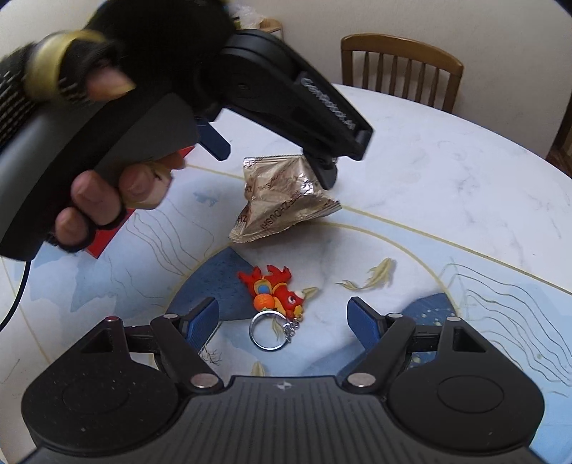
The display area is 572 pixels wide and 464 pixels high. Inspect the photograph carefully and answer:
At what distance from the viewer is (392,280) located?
200 mm

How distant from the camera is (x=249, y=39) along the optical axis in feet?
0.262

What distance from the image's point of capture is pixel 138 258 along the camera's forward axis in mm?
234

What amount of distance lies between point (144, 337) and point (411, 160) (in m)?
0.316

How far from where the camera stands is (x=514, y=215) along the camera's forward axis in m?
0.226

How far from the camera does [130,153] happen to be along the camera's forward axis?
98mm

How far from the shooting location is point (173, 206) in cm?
27.3

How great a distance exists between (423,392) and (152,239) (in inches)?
10.29

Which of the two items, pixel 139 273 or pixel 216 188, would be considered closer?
pixel 139 273

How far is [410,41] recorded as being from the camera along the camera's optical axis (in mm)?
645

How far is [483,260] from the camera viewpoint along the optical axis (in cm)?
19.9

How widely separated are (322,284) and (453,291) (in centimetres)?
11.2

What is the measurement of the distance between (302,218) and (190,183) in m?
0.155

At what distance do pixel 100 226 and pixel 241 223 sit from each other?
0.131m

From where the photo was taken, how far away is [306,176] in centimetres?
21.3

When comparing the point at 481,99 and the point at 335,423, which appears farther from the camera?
the point at 481,99

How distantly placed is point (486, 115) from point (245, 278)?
114.6cm

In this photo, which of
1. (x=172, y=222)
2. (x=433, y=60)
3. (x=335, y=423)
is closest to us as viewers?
(x=335, y=423)

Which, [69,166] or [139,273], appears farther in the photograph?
[139,273]

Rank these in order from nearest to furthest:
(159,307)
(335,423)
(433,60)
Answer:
(335,423) → (159,307) → (433,60)

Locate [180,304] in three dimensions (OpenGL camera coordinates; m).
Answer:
(-0.087, -0.053, -0.203)

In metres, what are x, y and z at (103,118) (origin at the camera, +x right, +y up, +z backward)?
(-0.070, 0.047, -0.078)

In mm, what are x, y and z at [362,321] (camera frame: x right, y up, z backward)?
(33, -35, -109)
